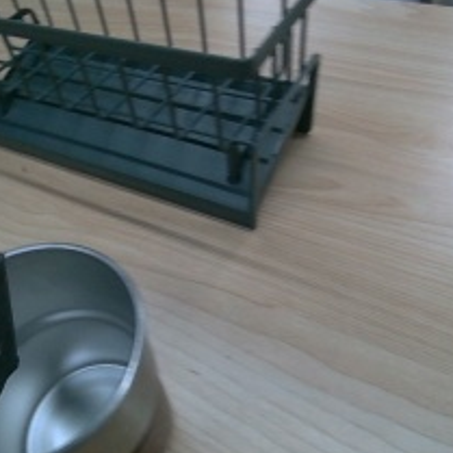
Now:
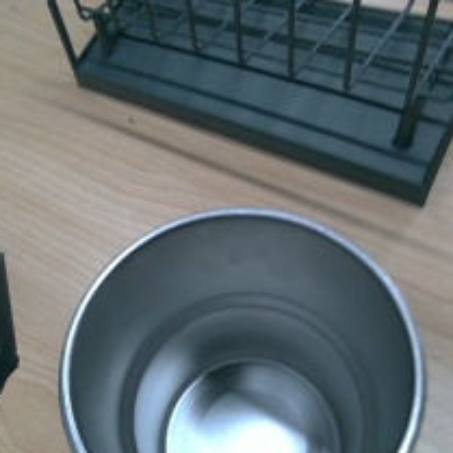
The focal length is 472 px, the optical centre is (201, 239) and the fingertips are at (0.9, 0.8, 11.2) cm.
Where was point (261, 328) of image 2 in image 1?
[102, 338]
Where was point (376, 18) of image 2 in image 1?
[216, 77]
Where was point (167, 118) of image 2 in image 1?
[55, 165]
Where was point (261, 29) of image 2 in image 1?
[121, 90]
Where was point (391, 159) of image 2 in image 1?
[225, 192]
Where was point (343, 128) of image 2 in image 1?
[190, 169]
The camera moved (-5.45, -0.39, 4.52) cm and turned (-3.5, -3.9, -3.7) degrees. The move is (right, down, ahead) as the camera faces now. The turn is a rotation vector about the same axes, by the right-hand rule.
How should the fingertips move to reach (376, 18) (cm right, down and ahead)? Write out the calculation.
Same point in image 1: (216, 77)
Lens distortion: small
Without the rotation = (216, 77) rotated by (3.5, 3.9, 3.7) degrees = (261, 45)
Disparity in x = 261 - 376 = -115 px
Pixels from centre = 261 - 201 = 60 px
Depth = (focal length · move right - pixels from centre · move ahead) / disparity = (472 · (-5.45) - 60 · 4.52) / (-115) = (-2572.4 - 271.2) / (-115) = -2843.6 / (-115) = 24.7 cm
Right of the camera = (x - centre x) · depth / focal length = (376 - 201) · 24.7 / 472 = 9.2 cm
Down from the camera = (y - centre y) · depth / focal length = (18 - 239) · 24.7 / 472 = -11.6 cm
Offset = (right, down, depth) - fingertips = (9.2, -11.6, 24.7) - (0.9, 0.8, 11.2) = (8.3, -12.4, 13.5) cm
Would closing now pinch that exact spot? no
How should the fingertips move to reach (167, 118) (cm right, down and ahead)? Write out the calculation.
Same point in image 1: (55, 165)
Lens distortion: small
Without the rotation = (55, 165) rotated by (3.5, 3.9, 3.7) degrees = (94, 129)
Disparity in x = 94 - 167 = -73 px
Pixels from centre = 94 - 201 = -107 px
Depth = (focal length · move right - pixels from centre · move ahead) / disparity = (472 · (-5.45) - (-107) · 4.52) / (-73) = (-2572.4 - (-483.64)) / (-73) = -2088.76 / (-73) = 28.6 cm
Right of the camera = (x - centre x) · depth / focal length = (167 - 201) · 28.6 / 472 = -2.1 cm
Down from the camera = (y - centre y) · depth / focal length = (118 - 239) · 28.6 / 472 = -7.3 cm
Offset = (right, down, depth) - fingertips = (-2.1, -7.3, 28.6) - (0.9, 0.8, 11.2) = (-3.0, -8.1, 17.4) cm
Would closing now pinch that exact spot? no
